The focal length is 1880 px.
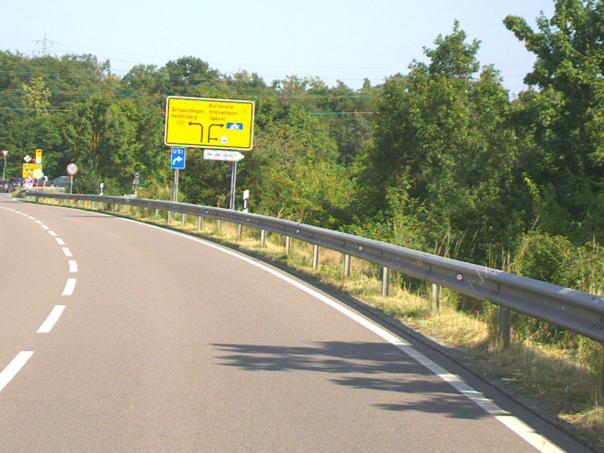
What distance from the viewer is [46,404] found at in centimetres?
1250

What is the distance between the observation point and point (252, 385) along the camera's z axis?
45.7 ft

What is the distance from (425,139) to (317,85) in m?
20.4

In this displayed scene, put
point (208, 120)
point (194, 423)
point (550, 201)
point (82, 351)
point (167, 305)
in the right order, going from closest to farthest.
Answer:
point (194, 423)
point (82, 351)
point (167, 305)
point (550, 201)
point (208, 120)

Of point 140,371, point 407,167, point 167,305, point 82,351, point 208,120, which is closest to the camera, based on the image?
point 140,371

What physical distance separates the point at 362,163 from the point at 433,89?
1320 centimetres

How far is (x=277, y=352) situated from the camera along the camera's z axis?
16429 millimetres

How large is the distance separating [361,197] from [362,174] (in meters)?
6.14

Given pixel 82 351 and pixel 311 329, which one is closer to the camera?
pixel 82 351

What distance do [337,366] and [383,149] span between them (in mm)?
34176

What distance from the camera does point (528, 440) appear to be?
1111cm

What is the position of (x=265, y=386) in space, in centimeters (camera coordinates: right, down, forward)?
(-27, 117, 1393)

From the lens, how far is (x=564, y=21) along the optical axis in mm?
32316

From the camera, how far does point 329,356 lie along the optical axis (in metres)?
16.2

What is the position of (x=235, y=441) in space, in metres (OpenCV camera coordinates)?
(-0.39, 1.24, 10.96)

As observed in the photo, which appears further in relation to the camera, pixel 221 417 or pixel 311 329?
pixel 311 329

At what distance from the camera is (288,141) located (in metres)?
74.0

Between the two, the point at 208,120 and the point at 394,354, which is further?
the point at 208,120

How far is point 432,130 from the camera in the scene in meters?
47.7

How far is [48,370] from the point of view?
48.3ft

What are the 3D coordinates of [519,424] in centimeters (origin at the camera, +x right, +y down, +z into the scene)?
(136, 123, 1183)

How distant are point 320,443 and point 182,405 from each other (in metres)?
2.00

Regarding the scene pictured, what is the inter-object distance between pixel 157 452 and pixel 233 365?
5.00 meters
